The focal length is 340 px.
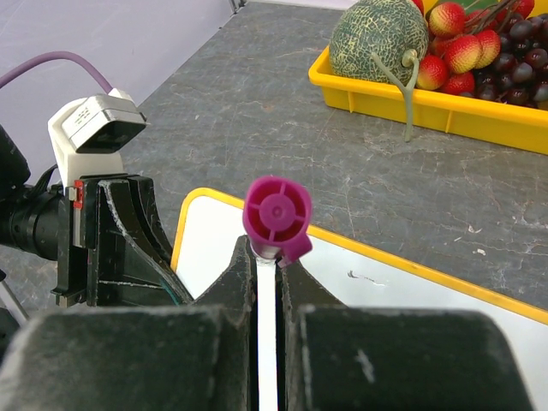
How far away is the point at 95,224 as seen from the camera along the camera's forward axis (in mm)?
240

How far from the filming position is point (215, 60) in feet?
2.110

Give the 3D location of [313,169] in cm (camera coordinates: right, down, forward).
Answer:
(5.3, -4.8, 43.5)

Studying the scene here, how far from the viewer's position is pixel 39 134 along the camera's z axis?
0.577m

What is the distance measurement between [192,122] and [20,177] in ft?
1.078

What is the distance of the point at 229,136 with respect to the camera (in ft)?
1.683

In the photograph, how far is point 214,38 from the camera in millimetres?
691

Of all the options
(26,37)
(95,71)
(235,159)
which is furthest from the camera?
(26,37)

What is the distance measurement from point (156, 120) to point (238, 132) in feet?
0.581

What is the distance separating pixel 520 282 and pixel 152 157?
1.650 feet

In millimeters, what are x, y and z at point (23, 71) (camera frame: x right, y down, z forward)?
(-250, -135, 332)

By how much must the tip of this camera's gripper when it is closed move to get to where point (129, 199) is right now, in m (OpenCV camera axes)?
(-0.107, -0.024, 0.106)

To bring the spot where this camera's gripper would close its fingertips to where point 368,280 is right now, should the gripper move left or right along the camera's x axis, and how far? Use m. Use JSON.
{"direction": "right", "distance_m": 0.058}

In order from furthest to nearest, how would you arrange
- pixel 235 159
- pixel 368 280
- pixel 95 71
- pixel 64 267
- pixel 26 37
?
pixel 26 37 → pixel 235 159 → pixel 95 71 → pixel 64 267 → pixel 368 280

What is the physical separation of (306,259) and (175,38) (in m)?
0.673

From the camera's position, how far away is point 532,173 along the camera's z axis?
13.75 inches

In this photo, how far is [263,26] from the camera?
66.3 cm

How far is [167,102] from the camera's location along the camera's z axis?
61.2 centimetres

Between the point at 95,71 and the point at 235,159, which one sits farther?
the point at 235,159

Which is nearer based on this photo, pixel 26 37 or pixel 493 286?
pixel 493 286

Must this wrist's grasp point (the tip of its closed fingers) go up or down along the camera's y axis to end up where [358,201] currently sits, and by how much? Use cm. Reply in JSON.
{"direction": "up", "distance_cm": 2.4}

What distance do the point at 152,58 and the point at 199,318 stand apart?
0.763m

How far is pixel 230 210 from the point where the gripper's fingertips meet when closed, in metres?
0.090

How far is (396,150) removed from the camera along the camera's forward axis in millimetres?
413

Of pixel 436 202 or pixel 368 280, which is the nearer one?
pixel 368 280

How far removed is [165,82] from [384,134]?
44.0 cm

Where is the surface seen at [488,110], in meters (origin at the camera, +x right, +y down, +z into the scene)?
(0.219, -0.098, 0.336)
